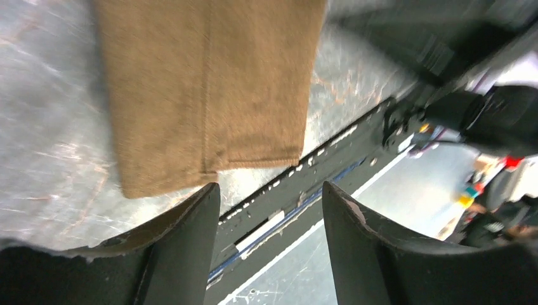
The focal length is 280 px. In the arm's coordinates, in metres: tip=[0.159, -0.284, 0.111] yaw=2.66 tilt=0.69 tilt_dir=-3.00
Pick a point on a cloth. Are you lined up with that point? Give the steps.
Cloth: pixel (210, 58)
Where the gripper would land if lowered straight down: (205, 131)
Gap right in the picture: about 0.012 m
Gap up in the picture: about 0.053 m
Picture right, in the arm's axes = (cos(yaw), sin(yaw)) = (cos(2.66), sin(2.66)) = (-0.886, 0.463)
Picture up, in the arm's axes = (-sin(yaw), cos(yaw)) = (-0.463, -0.886)
Move = gap right * picture right + gap up * picture up = 0.012 * (-0.886, 0.463) + 0.053 * (-0.463, -0.886) = (-0.035, -0.041) m
New position = tip + move = (0.159, -0.284) + (-0.035, -0.041) = (0.124, -0.325) m
Length of the move = sqrt((-0.035)^2 + (-0.041)^2) = 0.054 m
Lined up (within 0.02 m)? 0.054 >= 0.02, so no
